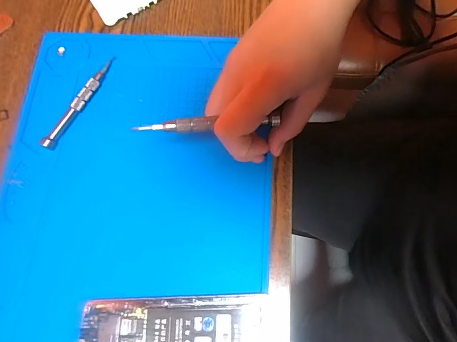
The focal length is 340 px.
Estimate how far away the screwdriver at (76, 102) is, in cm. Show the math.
Opposite edges: (112, 59), (44, 148)
Actual span across the line of sight ≈ 10.1 cm
Span in the image = sqrt((112 - 44)^2 + (148 - 59)^2) = 112 px
Depth = focal length * actual span / span in the image = 340 * 10.1 / 112 = 30.7 cm
